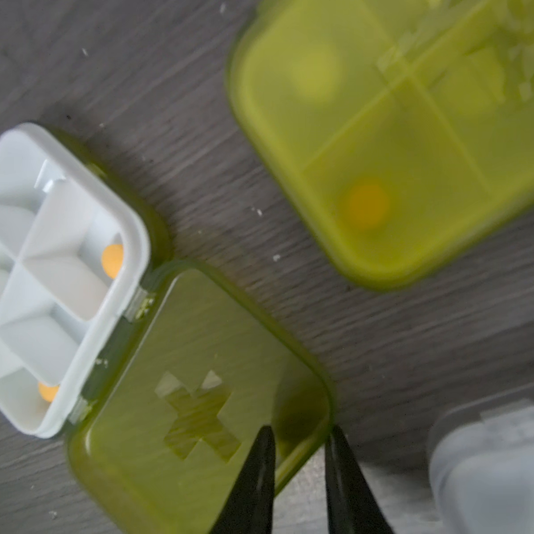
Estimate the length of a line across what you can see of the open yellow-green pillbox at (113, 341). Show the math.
Real span: about 8.9 cm
Endpoints: (29, 434), (188, 260)
Span in the image = sqrt((188 - 29)^2 + (434 - 260)^2) = 236 px
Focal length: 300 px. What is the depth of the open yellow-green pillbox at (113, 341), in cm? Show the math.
Distance = focal length * real span / span in the image = 300 * 8.9 / 236 = 11.3 cm
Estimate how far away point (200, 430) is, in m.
0.108
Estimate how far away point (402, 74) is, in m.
0.073
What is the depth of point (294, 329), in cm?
9.6
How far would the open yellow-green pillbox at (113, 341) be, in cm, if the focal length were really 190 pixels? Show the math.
Distance = focal length * real span / span in the image = 190 * 8.9 / 236 = 7.2 cm
